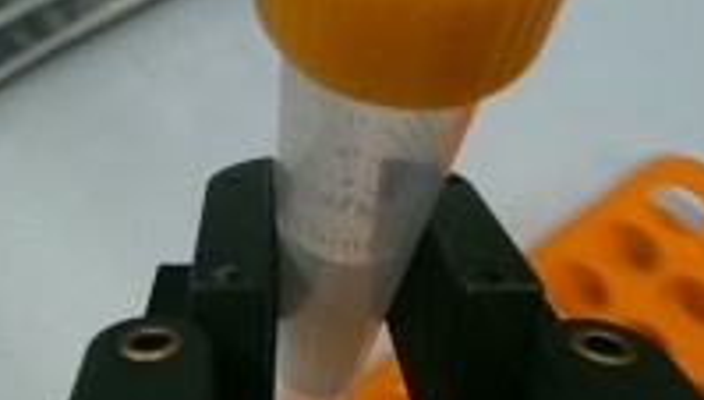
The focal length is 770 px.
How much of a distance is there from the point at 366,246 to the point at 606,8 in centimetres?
31.7

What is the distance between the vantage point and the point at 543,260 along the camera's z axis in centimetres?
23.2

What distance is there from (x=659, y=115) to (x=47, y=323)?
0.252 meters

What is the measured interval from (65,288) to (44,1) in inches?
4.91

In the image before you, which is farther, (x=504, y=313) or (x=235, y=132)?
(x=235, y=132)

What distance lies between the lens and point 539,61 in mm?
339

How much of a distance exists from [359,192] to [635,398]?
0.028 metres

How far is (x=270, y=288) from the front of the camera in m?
0.073

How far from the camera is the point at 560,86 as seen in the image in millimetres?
333

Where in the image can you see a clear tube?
(369, 217)

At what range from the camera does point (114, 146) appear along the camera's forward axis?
0.303 metres

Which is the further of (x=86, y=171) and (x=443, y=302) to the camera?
(x=86, y=171)

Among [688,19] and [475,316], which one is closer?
[475,316]

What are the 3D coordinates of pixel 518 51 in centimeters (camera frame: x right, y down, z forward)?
(1.0, -1.0, 5.0)

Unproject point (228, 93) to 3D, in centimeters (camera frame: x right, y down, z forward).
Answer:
(-5.3, -4.5, 32.0)

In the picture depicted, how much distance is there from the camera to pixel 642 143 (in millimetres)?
319

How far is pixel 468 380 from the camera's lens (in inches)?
3.06

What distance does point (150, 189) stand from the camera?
294mm
